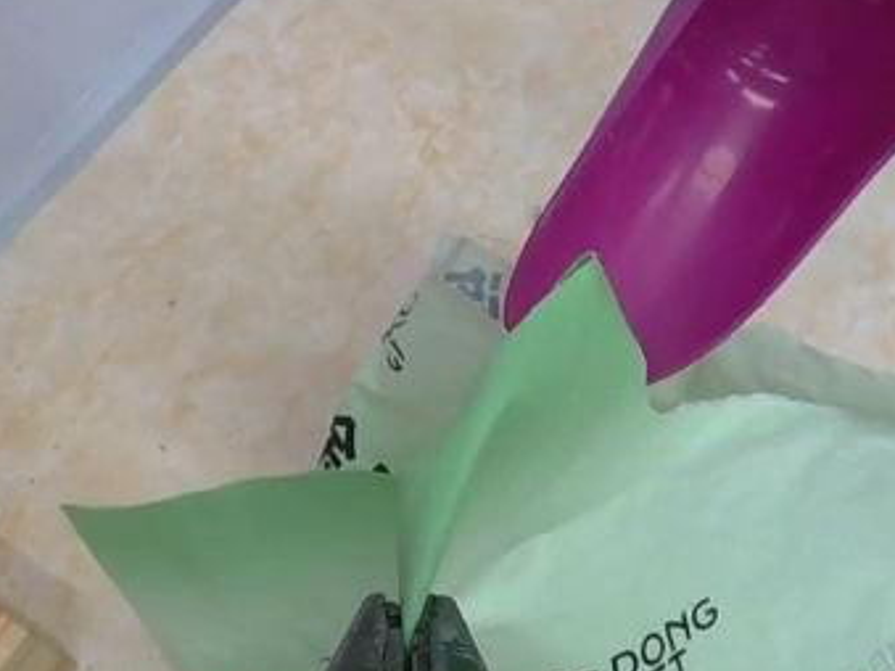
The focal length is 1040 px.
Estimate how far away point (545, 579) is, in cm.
19.3
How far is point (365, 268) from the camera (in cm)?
55.3
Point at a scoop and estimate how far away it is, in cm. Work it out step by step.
Location: (806, 43)
Edges: (663, 18), (889, 155)
Span in the image = sqrt((889 - 663)**2 + (155 - 18)**2) = 264 px
Actual span ~ 5.7 cm
Distance from the camera = focal length * actual span / span in the image = 1040 * 5.7 / 264 = 22.5 cm
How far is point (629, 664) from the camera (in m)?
0.210
